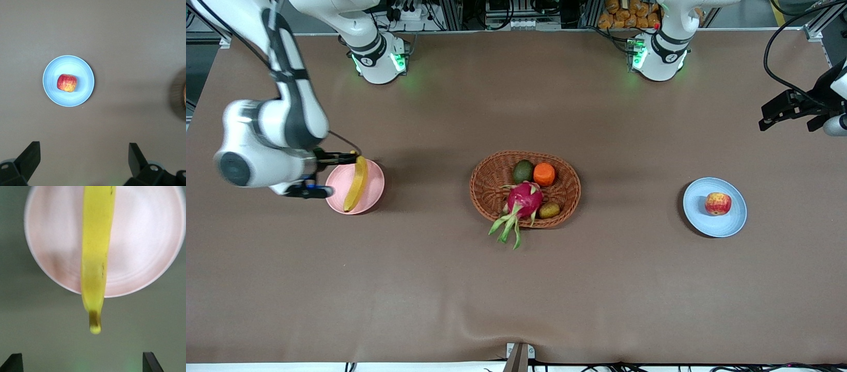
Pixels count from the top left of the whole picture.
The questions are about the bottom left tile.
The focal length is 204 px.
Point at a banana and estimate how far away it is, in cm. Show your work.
Pixel: (97, 245)
Edges: (82, 243), (109, 245)
Apparent size = sqrt((109 - 82)**2 + (245 - 243)**2) = 27 px
Real size ~ 3.4 cm
Depth = focal length * real size / apparent size = 204 * 3.4 / 27 = 25.7 cm
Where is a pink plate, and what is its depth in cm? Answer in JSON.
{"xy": [147, 235], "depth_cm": 26.8}
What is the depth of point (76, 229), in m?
0.27
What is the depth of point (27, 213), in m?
0.24
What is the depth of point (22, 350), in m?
0.44
